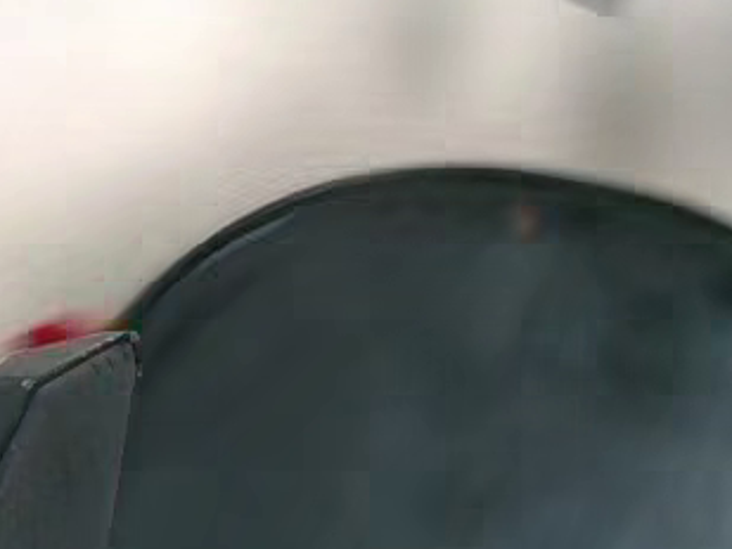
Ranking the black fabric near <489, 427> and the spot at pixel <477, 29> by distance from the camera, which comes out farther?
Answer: spot at pixel <477, 29>
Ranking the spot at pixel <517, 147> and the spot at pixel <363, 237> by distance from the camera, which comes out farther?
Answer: spot at pixel <517, 147>
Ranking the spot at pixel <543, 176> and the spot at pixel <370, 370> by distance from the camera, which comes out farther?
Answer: spot at pixel <543, 176>
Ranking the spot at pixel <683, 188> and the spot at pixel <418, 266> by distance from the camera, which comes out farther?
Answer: spot at pixel <683, 188>
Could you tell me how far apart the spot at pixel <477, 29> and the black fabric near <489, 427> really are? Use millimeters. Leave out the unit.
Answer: 138
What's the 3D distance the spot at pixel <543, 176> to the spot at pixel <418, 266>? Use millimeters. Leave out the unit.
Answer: 44
